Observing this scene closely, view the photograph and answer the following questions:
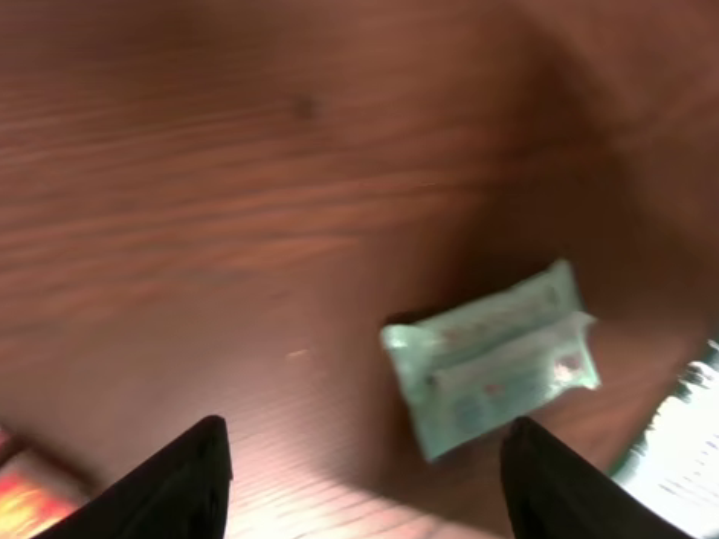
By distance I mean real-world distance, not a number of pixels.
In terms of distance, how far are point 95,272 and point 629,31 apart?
1.278ft

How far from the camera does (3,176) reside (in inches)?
9.86

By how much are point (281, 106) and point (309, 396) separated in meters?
0.17

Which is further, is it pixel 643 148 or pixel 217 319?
pixel 643 148

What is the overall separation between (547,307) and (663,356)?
0.354 ft

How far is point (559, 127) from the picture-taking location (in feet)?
1.11

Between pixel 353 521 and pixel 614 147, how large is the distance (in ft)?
1.00

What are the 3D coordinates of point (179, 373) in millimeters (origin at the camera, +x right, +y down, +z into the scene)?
(-99, 57, 271)

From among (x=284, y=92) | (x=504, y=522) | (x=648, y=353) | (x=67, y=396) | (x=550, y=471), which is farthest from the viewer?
(x=648, y=353)

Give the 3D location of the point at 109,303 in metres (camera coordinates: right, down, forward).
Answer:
(-0.133, 0.018, 0.263)

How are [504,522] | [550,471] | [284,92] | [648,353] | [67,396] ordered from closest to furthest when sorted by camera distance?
[550,471], [67,396], [284,92], [504,522], [648,353]

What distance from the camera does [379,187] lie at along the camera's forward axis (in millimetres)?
303

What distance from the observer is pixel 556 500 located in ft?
0.23

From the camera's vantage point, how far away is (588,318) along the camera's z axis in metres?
0.34

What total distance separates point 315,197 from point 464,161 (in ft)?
0.33

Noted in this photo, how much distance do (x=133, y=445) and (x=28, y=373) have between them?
0.212 ft

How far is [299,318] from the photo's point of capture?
289mm

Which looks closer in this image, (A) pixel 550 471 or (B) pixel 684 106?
(A) pixel 550 471

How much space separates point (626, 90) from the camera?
353 millimetres

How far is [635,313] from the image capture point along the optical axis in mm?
353

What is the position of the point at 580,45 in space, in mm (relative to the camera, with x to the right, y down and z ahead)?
(155, -157, 344)

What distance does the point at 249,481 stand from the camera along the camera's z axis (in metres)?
0.28

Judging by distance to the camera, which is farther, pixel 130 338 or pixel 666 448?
pixel 666 448
